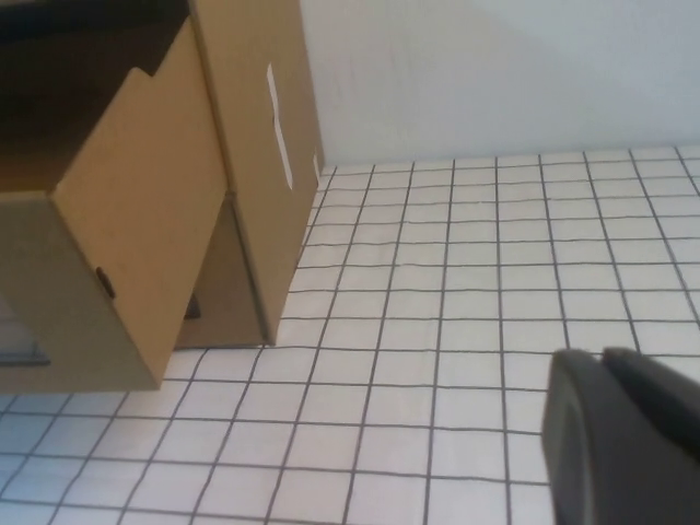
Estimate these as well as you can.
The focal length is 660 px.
- How far off is point [575, 137] from the pale blue wall at [491, 66]? Round it.
- 13cm
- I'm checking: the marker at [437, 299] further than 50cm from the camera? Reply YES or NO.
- not in the image
